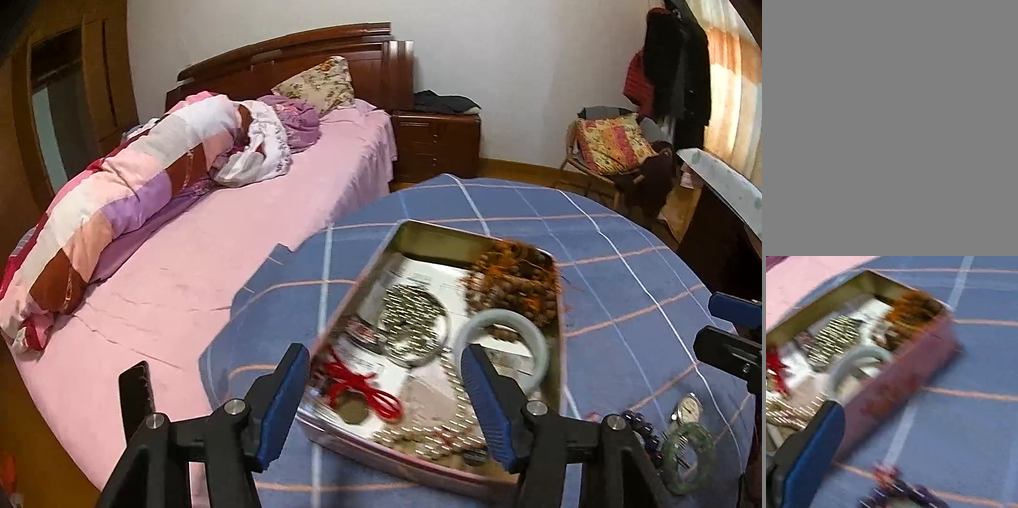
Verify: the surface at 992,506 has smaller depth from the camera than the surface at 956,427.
Yes.
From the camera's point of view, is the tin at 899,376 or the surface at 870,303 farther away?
The surface at 870,303.
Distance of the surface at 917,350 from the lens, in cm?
23.0 cm.
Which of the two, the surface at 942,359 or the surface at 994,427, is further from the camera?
The surface at 942,359.
